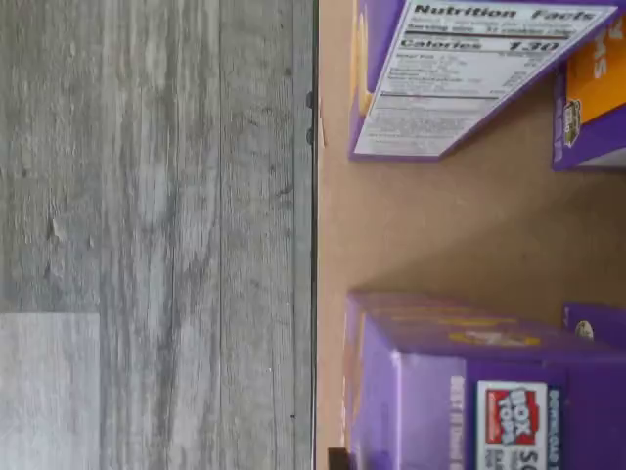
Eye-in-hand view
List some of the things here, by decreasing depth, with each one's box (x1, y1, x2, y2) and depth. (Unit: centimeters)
purple cookie box: [563, 303, 626, 350], 27.3 cm
purple cookie box: [553, 66, 626, 171], 25.1 cm
purple cookie box: [348, 0, 624, 163], 13.6 cm
purple cookie box: [343, 293, 626, 470], 11.2 cm

